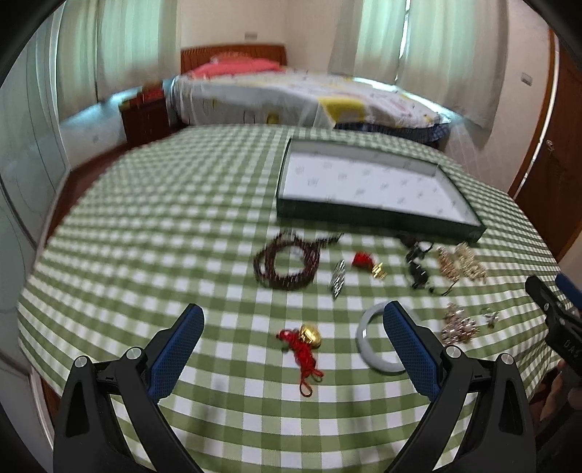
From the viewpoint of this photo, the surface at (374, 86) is 140.8 cm away.
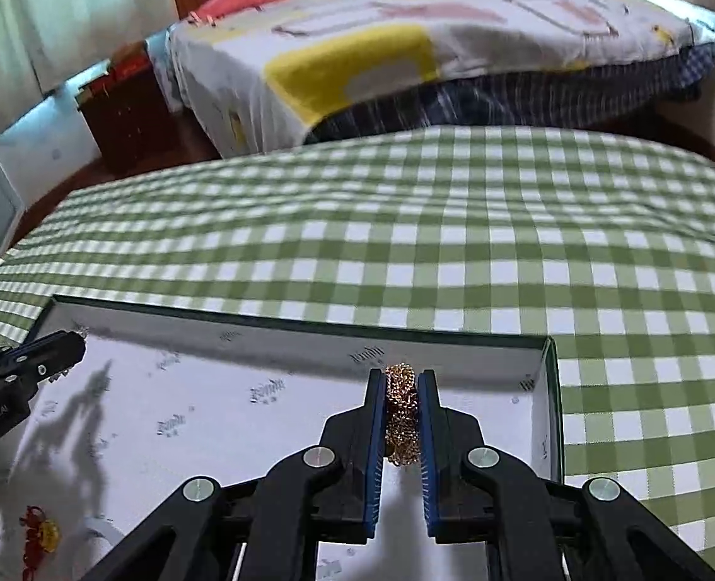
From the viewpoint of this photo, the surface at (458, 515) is 6.1 cm away.
